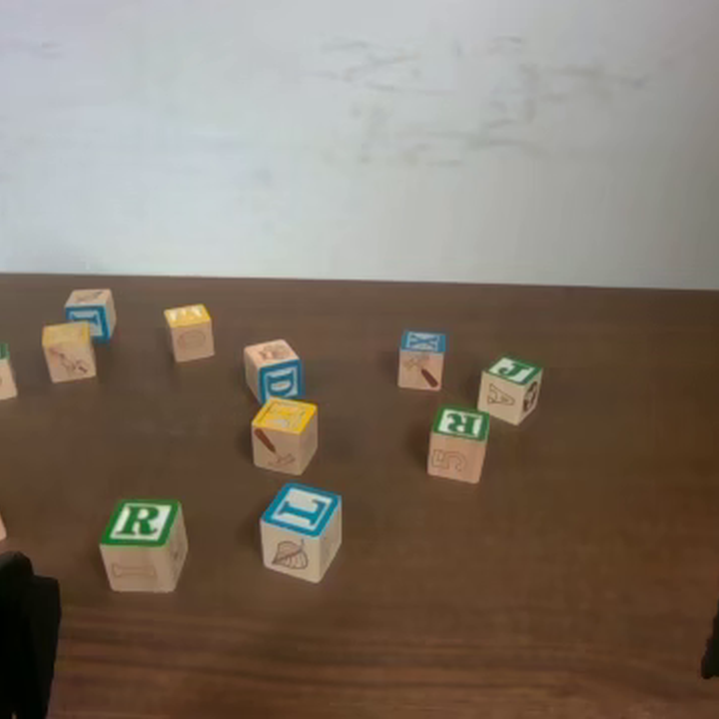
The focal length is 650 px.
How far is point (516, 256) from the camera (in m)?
0.632
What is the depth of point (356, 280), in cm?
64.4
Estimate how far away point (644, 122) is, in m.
0.570
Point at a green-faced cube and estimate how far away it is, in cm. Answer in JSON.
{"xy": [146, 540], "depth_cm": 29.3}
